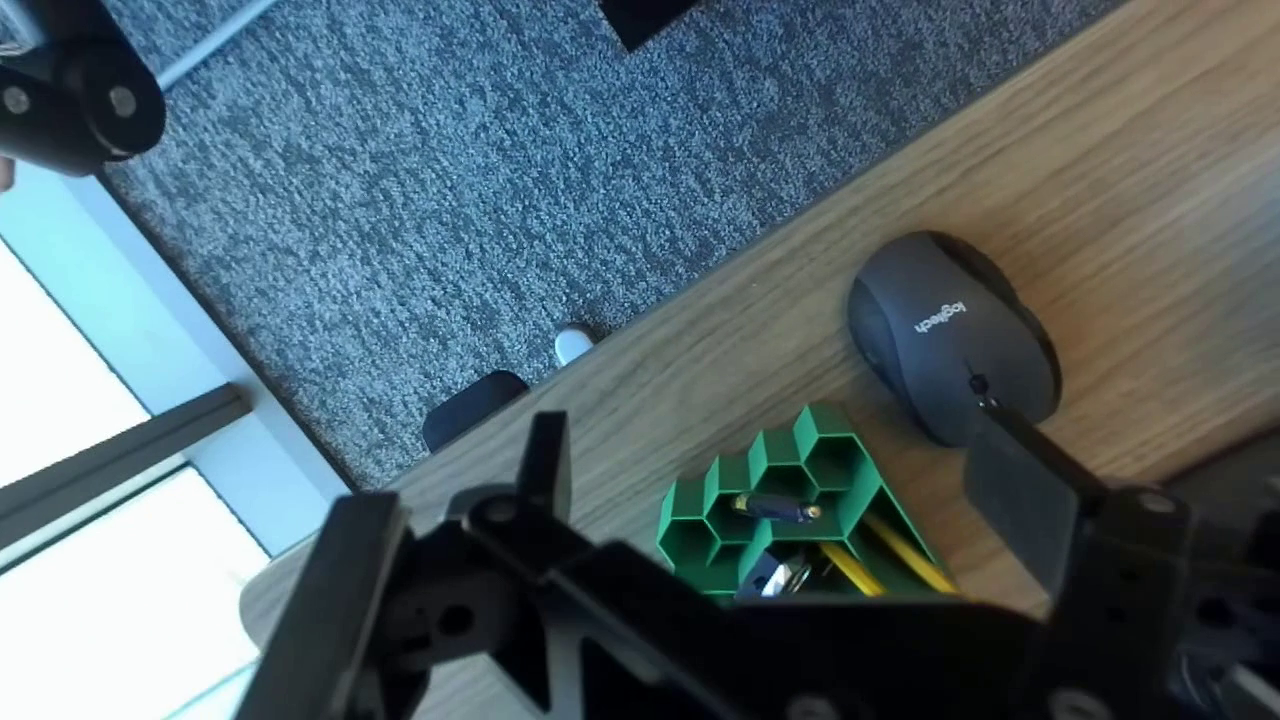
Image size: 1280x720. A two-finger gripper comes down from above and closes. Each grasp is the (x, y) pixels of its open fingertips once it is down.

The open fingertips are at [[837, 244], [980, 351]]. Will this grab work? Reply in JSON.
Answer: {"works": false, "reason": "finger_hits_object"}

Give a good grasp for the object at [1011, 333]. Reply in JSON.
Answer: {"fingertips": [[861, 389], [1037, 289]]}

